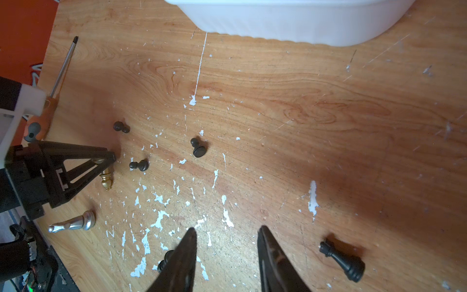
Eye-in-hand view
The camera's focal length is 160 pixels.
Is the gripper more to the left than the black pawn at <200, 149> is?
Nope.
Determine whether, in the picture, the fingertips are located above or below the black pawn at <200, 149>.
In the picture, the fingertips are below the black pawn at <200, 149>.
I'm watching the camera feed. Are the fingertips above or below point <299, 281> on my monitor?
In the image, the fingertips are above point <299, 281>.
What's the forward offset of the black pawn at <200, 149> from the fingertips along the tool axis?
Only counting the approach direction, the black pawn at <200, 149> is forward of the fingertip plane by 0.109 m.
